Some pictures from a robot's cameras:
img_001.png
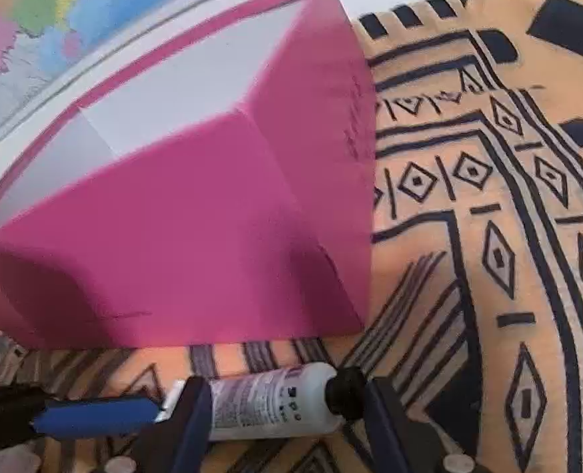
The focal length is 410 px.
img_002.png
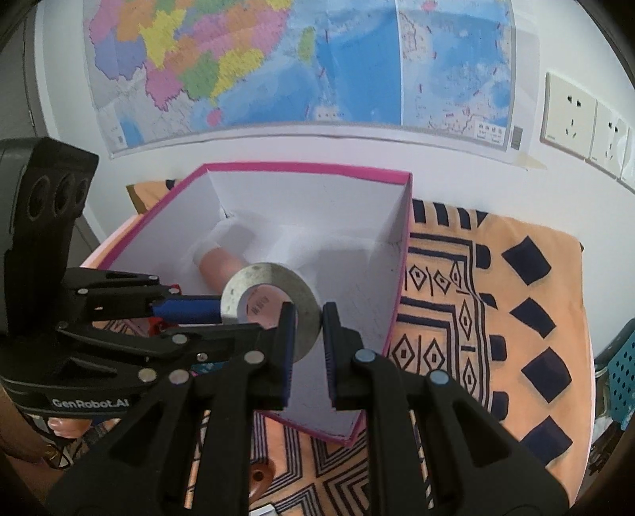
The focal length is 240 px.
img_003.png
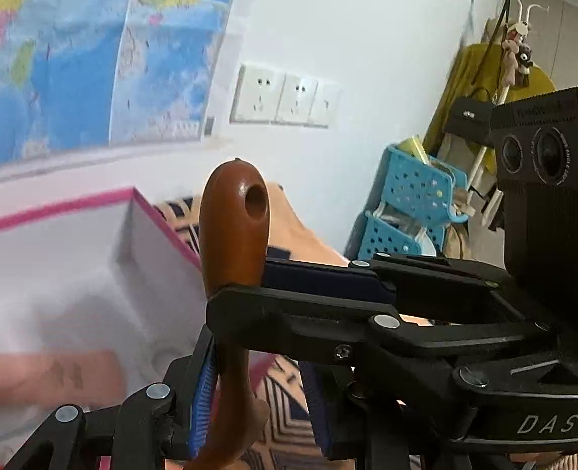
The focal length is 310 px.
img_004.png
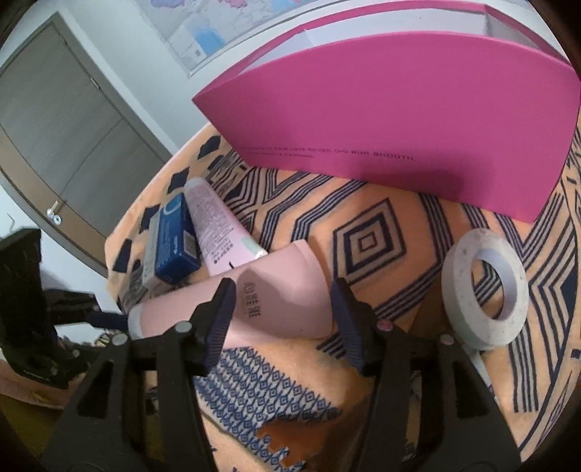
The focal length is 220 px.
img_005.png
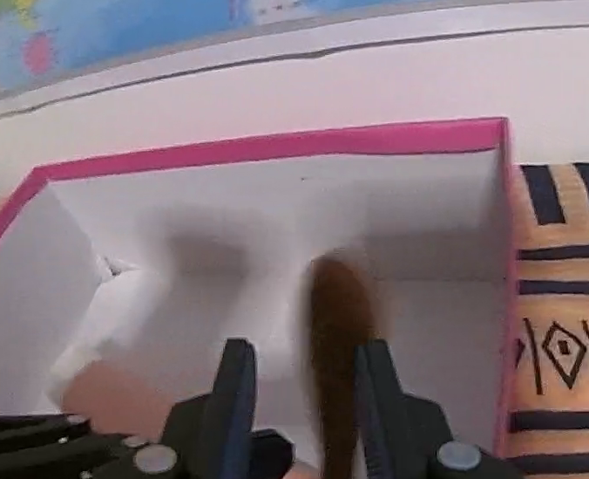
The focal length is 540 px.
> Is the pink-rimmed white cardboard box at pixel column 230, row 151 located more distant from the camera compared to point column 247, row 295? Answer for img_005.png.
No
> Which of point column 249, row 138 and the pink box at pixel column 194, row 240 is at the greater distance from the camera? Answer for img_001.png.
The pink box at pixel column 194, row 240
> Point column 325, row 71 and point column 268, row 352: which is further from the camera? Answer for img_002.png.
Point column 325, row 71
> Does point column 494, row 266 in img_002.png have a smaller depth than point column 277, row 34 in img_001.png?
Yes
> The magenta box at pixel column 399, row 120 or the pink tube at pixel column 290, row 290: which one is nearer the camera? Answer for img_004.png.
The magenta box
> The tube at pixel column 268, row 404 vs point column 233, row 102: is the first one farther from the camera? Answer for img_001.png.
No
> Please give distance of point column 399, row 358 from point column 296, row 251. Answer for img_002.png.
About 18.5 centimetres
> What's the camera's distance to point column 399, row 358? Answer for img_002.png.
About 20.4 centimetres
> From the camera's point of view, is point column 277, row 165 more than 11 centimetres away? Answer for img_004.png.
Yes
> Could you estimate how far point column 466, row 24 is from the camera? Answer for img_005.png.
About 22.7 centimetres
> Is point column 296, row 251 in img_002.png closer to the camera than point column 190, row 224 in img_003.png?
Yes
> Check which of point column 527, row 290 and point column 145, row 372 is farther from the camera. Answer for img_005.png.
Point column 145, row 372
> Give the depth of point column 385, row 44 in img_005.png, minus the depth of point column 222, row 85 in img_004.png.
10.7 centimetres
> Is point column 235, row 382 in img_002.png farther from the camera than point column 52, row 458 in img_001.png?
No
